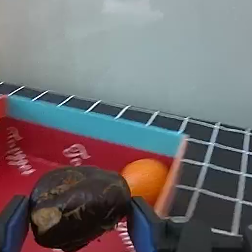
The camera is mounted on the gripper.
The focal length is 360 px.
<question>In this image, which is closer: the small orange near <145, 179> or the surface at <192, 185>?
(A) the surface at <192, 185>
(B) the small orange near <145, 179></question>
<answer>(B)</answer>
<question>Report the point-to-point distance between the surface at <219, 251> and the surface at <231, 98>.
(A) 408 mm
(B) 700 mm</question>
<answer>(A)</answer>
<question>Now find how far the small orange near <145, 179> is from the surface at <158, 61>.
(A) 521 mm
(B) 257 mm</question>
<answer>(B)</answer>
